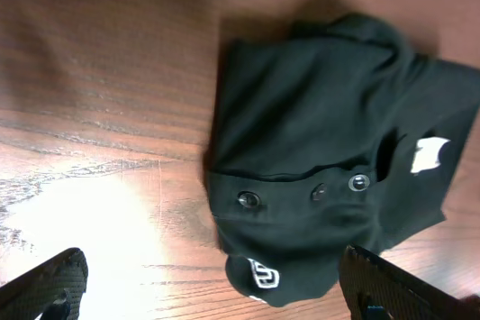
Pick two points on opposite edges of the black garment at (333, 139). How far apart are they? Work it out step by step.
Real size ~ 19.5 cm
Edge pixels: (266, 301), (383, 23)
Apparent size = sqrt((383 - 266)**2 + (301 - 23)**2) = 302 px
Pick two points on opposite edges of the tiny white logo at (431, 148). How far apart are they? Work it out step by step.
Real size ~ 2.9 cm
Edge pixels: (426, 169), (434, 137)
Apparent size = sqrt((434 - 426)**2 + (169 - 137)**2) = 33 px
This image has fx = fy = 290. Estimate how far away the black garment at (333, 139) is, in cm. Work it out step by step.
Distance from the camera = focal length * real size / apparent size = 290 * 19.5 / 302 = 18.7 cm
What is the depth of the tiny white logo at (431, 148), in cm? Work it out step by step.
Distance from the camera = focal length * real size / apparent size = 290 * 2.9 / 33 = 25.5 cm
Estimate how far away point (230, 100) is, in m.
0.18
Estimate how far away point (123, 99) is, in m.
0.16
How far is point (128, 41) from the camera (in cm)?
15.7
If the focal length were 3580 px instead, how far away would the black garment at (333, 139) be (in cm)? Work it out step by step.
Distance from the camera = focal length * real size / apparent size = 3580 * 19.5 / 302 = 231.2 cm
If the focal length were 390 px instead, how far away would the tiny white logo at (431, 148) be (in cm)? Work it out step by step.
Distance from the camera = focal length * real size / apparent size = 390 * 2.9 / 33 = 34.3 cm
